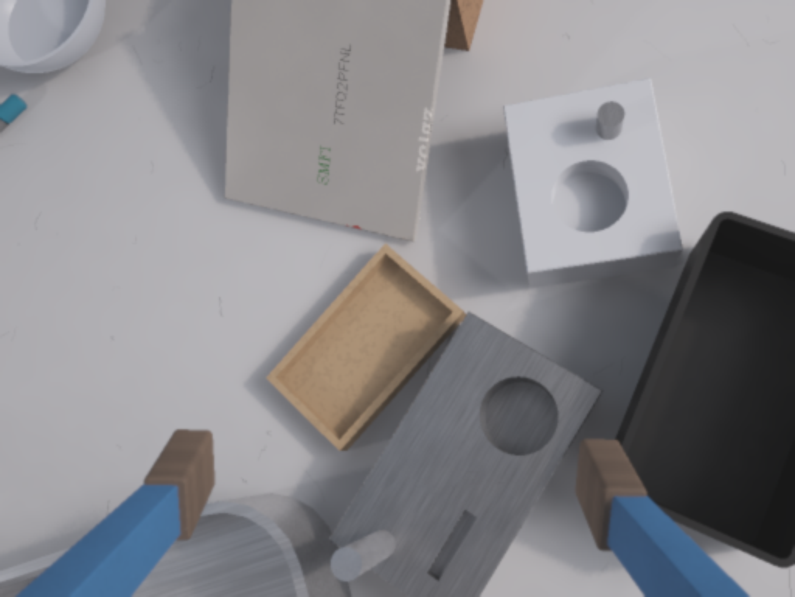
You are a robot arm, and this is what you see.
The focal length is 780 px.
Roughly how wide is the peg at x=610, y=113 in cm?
0.9

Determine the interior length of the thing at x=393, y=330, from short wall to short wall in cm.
6.7

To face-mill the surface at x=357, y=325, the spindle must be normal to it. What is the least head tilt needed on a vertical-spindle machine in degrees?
0

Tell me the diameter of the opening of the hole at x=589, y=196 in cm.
2.7

